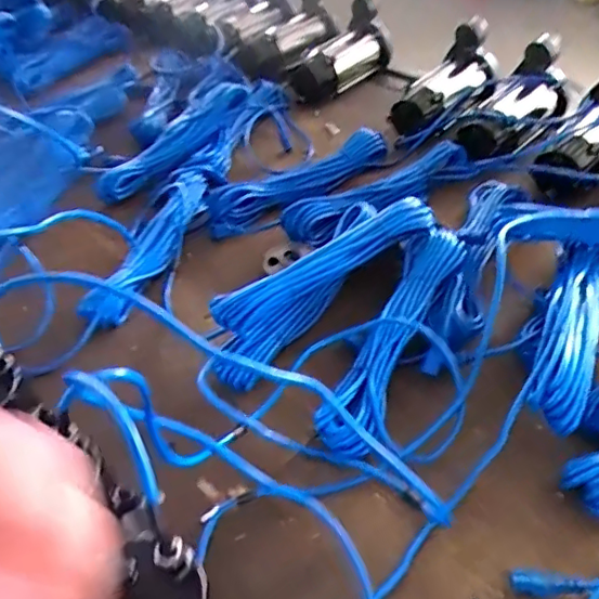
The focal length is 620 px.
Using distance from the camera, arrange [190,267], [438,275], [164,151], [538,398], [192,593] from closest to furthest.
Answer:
[192,593] → [538,398] → [438,275] → [190,267] → [164,151]

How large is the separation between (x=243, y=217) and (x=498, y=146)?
0.458 m

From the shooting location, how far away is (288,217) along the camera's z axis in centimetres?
100.6

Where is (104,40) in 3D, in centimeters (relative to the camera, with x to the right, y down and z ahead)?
(-48.1, -63.8, 152.9)

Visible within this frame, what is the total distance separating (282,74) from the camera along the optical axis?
1411 millimetres

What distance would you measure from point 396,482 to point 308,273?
291 mm

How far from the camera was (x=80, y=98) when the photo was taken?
1.301m

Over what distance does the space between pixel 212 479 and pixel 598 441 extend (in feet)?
1.435

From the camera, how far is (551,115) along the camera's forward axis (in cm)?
118.2

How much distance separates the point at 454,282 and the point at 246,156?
0.532 meters

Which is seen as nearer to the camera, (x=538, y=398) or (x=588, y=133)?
(x=538, y=398)

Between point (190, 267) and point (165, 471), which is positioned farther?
point (190, 267)

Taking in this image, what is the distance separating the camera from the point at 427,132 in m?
1.182

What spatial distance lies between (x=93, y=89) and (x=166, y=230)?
50.8 cm

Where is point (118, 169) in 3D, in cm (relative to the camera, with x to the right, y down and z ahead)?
(-31.3, -22.5, 107.4)

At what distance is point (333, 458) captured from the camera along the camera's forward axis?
711 millimetres

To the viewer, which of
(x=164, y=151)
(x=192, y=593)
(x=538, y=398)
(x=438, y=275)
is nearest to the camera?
(x=192, y=593)

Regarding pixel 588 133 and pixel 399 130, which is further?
pixel 399 130

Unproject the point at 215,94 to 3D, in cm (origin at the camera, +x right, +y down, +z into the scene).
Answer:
(-17.1, -41.4, 125.4)

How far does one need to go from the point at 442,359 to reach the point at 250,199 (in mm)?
450

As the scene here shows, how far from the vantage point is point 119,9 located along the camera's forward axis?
65.35 inches

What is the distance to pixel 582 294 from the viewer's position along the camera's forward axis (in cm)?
75.3

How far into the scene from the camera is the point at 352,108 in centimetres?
135.5
